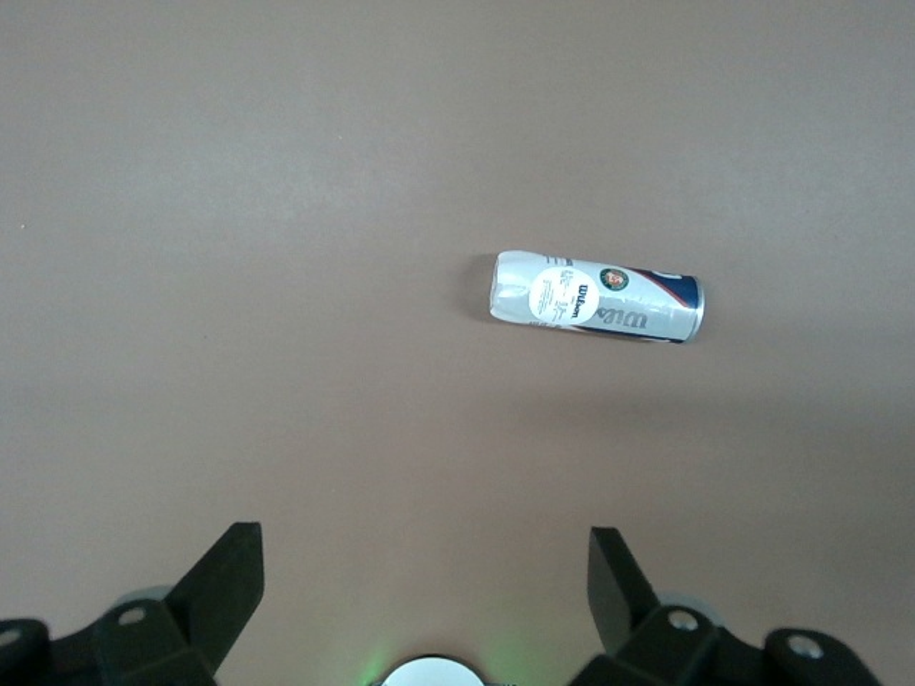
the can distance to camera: 55.5 cm
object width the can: 7.0 cm
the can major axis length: 21.8 cm
